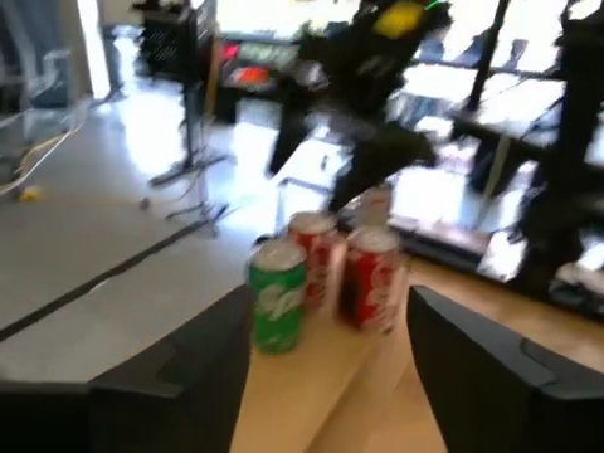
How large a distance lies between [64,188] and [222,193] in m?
1.091

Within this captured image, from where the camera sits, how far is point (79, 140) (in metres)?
3.662

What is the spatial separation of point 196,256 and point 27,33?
9.287 feet

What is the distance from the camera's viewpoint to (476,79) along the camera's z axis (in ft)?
3.789

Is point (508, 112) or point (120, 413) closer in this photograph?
point (120, 413)

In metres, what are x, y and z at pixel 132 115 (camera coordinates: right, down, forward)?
(-1.754, -1.152, 4.165)

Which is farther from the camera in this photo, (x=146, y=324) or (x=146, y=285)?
(x=146, y=285)

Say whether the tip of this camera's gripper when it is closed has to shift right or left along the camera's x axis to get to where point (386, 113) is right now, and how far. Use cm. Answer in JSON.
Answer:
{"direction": "right", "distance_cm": 6.3}

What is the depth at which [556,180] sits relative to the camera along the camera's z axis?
577mm

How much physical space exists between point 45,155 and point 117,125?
909 millimetres

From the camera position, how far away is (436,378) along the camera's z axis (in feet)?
0.290

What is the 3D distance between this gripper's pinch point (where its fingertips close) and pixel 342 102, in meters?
0.271

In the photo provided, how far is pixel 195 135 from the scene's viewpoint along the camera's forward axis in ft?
10.352

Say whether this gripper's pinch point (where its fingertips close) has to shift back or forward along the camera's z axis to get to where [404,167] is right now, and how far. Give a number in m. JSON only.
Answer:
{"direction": "forward", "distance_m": 0.227}

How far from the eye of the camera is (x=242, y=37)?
3.457m

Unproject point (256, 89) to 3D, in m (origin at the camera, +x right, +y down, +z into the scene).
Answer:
(-0.266, -0.784, 2.339)

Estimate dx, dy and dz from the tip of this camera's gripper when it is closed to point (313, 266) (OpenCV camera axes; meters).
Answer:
(0.007, 0.028, 0.387)

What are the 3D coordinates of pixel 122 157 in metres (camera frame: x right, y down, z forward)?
(-1.502, -0.573, 3.364)

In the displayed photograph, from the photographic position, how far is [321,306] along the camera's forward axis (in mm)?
541

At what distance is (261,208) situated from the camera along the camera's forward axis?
275.6cm

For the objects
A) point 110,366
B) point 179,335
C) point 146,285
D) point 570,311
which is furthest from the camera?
point 146,285

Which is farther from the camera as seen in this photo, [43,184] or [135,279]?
[43,184]

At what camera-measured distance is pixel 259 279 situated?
1.363 feet

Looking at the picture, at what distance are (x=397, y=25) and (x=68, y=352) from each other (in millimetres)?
1677

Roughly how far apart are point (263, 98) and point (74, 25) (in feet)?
8.663

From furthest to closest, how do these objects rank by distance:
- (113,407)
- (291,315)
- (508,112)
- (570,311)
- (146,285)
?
(146,285), (508,112), (570,311), (291,315), (113,407)

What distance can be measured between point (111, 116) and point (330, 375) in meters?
4.538
